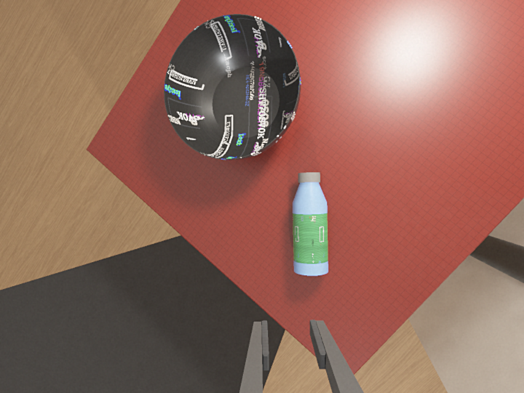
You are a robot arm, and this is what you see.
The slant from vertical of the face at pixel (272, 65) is 46°.
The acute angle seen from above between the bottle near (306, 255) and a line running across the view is 89°.
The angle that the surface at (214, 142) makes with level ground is 51°.
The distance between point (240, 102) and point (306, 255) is 24.3 centimeters.
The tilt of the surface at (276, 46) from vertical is 24°.
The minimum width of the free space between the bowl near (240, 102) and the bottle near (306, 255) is 5.3 centimeters.
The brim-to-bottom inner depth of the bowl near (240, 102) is 7.3 centimeters.
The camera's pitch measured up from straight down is 14°.
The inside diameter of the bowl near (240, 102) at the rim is 18.0 centimeters.
